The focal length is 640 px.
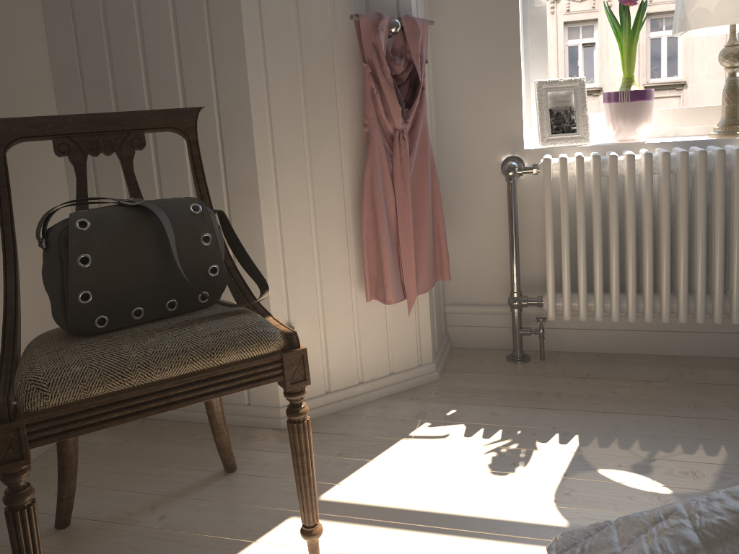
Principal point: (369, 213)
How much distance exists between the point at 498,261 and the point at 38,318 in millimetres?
1428

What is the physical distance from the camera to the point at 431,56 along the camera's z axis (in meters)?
2.12

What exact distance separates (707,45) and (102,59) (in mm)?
1911

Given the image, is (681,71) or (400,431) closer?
(400,431)

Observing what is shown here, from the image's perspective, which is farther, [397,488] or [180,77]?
[180,77]

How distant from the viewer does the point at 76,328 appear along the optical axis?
1.12 m

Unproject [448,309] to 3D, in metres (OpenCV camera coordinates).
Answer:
(0.28, 0.34, 2.25)

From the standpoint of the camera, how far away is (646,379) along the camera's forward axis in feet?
6.27

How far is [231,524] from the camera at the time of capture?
53.5 inches

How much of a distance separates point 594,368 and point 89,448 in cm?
151

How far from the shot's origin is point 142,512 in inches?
56.1

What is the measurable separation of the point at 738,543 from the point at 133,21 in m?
1.70

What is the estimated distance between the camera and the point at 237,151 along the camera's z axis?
1684 millimetres

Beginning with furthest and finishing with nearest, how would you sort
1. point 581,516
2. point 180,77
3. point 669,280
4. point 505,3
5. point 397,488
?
point 505,3
point 669,280
point 180,77
point 397,488
point 581,516

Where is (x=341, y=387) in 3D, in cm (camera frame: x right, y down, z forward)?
(-8, 51, 187)

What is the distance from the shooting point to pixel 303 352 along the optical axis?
1193mm

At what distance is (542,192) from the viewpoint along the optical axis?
2.12 metres

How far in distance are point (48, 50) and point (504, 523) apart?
168 centimetres

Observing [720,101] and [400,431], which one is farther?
[720,101]

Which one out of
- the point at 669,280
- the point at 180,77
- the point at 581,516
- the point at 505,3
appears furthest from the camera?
the point at 505,3

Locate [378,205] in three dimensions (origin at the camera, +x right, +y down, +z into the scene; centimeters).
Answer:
(3, -2, 177)

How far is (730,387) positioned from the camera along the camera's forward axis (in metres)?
1.83

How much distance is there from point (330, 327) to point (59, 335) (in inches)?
31.9
